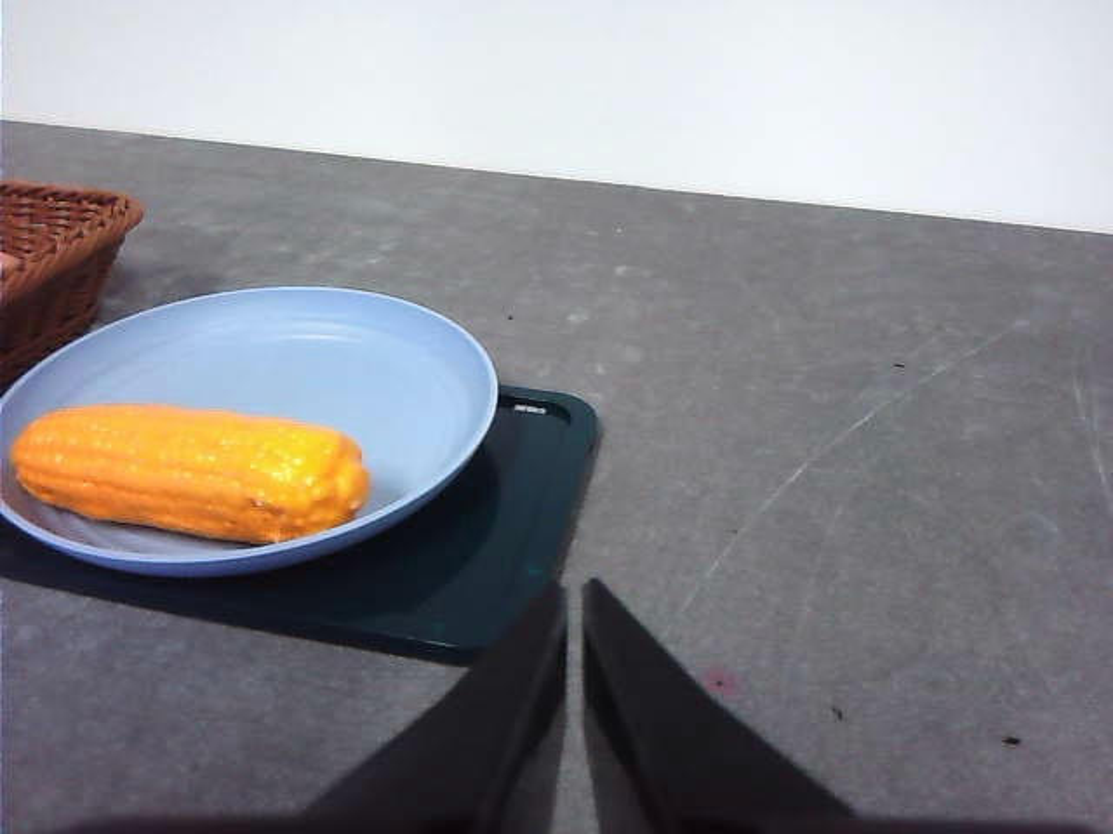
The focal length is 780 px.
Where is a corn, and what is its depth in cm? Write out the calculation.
Pixel: (233, 476)
Opposite edges: (13, 448), (367, 493)
Size in the image = sqrt((367 - 13)^2 + (493 - 448)^2) = 357 px
True size ≈ 13.3 cm
Depth = focal length * true size / size in the image = 780 * 13.3 / 357 = 29.1 cm
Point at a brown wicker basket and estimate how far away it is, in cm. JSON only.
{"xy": [72, 268], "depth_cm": 38.3}
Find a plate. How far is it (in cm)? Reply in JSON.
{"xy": [373, 365], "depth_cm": 39.6}
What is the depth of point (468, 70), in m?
0.70
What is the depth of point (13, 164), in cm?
67.9
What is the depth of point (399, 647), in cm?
26.4
